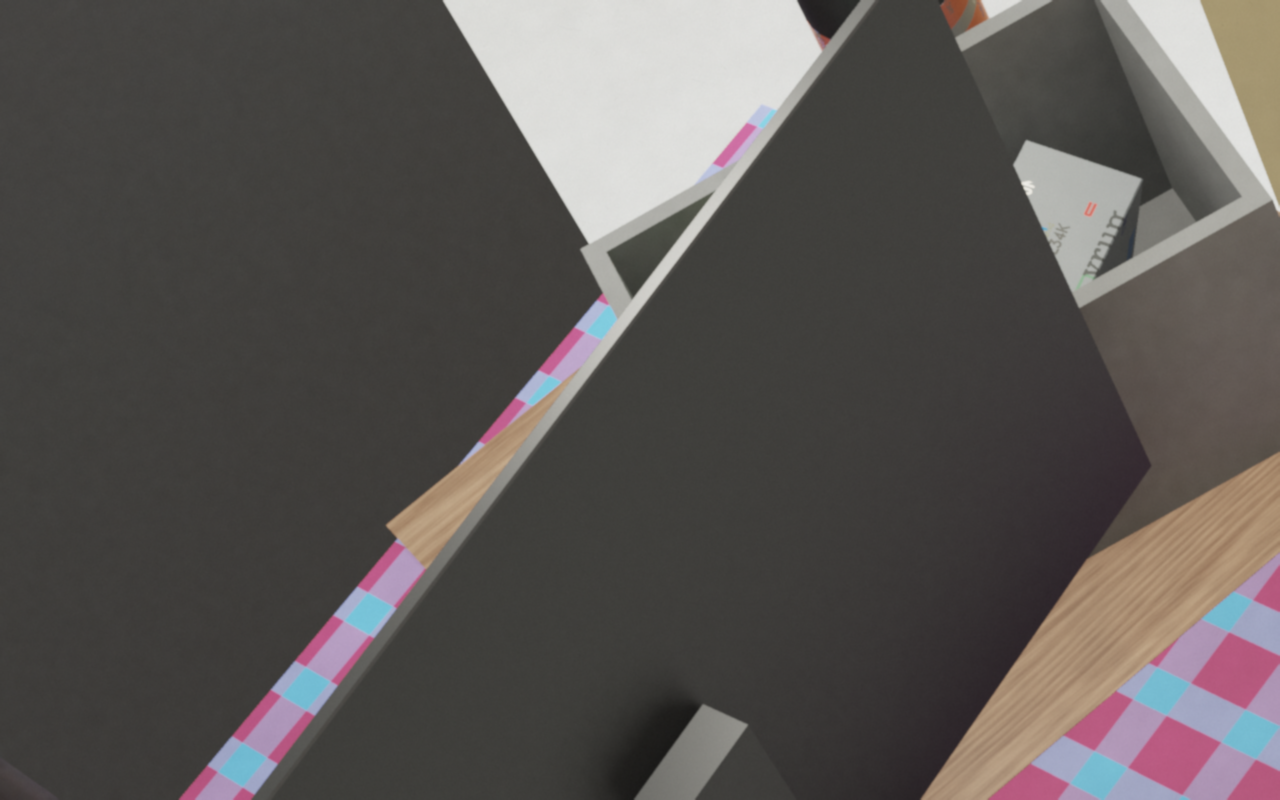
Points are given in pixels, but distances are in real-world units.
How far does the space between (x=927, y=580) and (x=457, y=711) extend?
0.30 metres

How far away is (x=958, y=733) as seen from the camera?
1789 mm

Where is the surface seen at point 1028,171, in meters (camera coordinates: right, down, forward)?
(0.194, -0.114, 1.936)

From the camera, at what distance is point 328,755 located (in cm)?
145.6

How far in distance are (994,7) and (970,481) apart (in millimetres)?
1671

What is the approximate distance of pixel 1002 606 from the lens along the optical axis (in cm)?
178.4

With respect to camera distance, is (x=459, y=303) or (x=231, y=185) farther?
(x=459, y=303)

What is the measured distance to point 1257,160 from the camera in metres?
3.14

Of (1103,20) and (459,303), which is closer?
(1103,20)

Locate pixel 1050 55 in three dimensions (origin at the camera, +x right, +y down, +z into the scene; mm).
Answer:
(210, -176, 1978)

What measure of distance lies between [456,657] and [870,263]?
0.26 meters

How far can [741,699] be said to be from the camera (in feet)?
5.41

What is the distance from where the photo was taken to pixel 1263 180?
3.12 meters

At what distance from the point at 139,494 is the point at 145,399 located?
6.5cm

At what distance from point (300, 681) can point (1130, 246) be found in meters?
0.51

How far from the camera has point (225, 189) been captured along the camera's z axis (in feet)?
7.82

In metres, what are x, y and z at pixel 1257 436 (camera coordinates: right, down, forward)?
(0.308, 0.018, 1.933)

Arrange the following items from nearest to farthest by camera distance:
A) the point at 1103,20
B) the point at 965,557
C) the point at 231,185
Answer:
1. the point at 965,557
2. the point at 1103,20
3. the point at 231,185

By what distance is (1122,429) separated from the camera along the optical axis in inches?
71.55

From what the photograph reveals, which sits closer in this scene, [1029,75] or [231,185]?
[1029,75]

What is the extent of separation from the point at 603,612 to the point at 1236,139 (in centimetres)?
170.7

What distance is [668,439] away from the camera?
155.5 cm

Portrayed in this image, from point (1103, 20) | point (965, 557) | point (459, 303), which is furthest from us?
point (459, 303)
